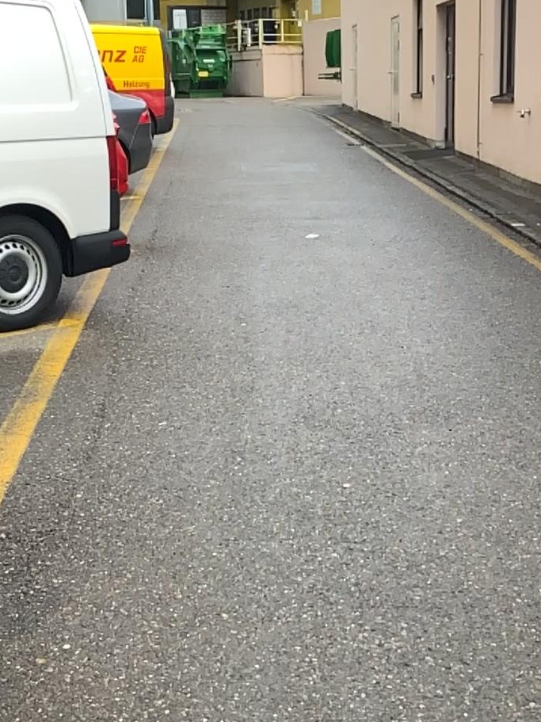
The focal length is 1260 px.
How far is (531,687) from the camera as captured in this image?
3.14m

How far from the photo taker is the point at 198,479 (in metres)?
4.57

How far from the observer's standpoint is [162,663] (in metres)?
3.27

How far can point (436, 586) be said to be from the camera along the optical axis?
3.73m

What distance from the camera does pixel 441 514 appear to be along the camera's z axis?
429cm

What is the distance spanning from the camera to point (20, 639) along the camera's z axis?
3.39 meters
